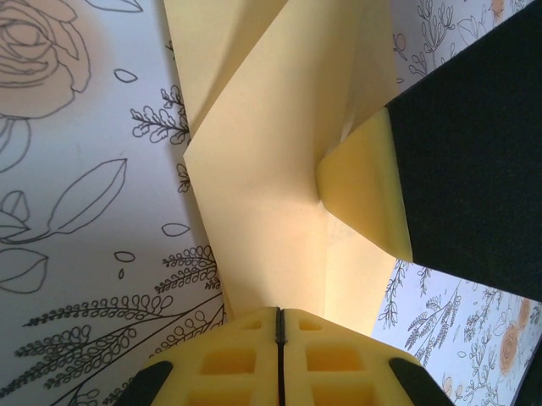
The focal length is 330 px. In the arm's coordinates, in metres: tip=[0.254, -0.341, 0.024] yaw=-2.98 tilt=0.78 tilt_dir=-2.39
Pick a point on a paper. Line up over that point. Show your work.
Paper: pixel (262, 170)
Where the gripper would land: (261, 315)
Error right in the image ~ -0.002 m
Error up in the image ~ 0.044 m
Image right, in the arm's axes = (cos(yaw), sin(yaw)) = (cos(-2.98), sin(-2.98)) = (-0.987, -0.161)
Image up, in the arm's axes = (-sin(yaw), cos(yaw)) = (0.161, -0.987)
Move = error right * image right + error up * image up = -0.002 * (-0.987, -0.161) + 0.044 * (0.161, -0.987) = (0.009, -0.043) m
Goal = tip + move = (0.254, -0.341) + (0.009, -0.043) = (0.263, -0.384) m
Distance to move = sqrt(0.009**2 + (-0.043)**2) = 0.044 m
Lined up already (within 0.02 m)? 0.044 >= 0.02, so no
